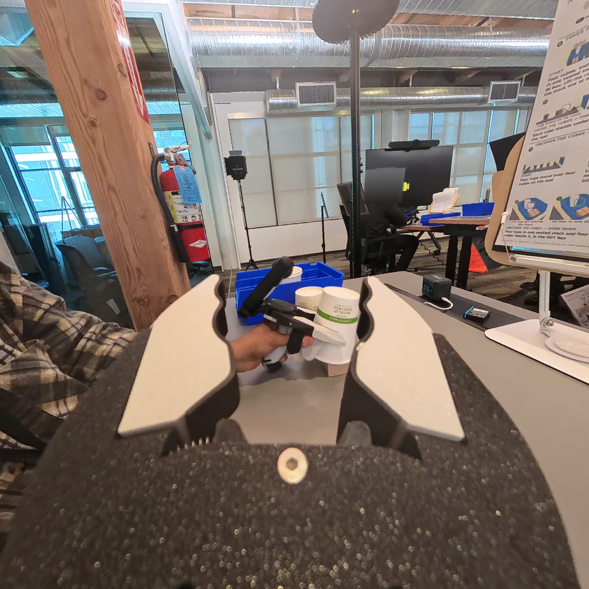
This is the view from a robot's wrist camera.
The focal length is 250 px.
The distance from the camera to point (402, 76) is 14.4 ft.
The distance from the camera to point (295, 58) comes out to 9.6 ft.
The distance between the lens and point (260, 83) is 13.7 ft.
When point (449, 262) and point (211, 203) are compared by distance to the camera, the closer is point (449, 262).
The distance from the camera to point (252, 51) comes out to 9.0 ft.
The distance from the camera to point (166, 21) comes out to 5.9 ft.
Measured in 3D, the distance from point (211, 203) to point (402, 76) is 13.5 ft.
